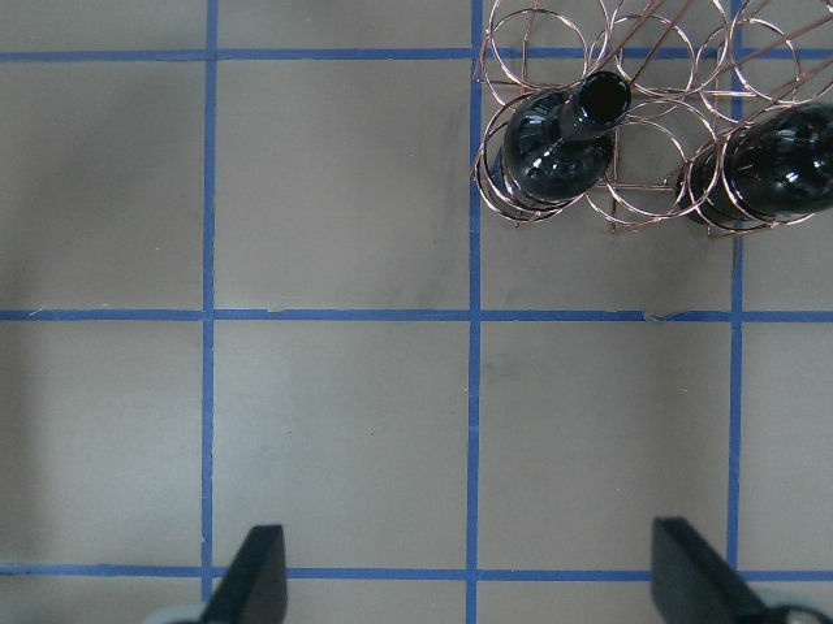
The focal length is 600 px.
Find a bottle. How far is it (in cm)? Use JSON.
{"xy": [778, 159], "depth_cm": 38.7}
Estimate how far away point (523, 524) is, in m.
0.55
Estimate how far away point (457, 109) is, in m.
0.55
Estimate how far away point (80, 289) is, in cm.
55.2
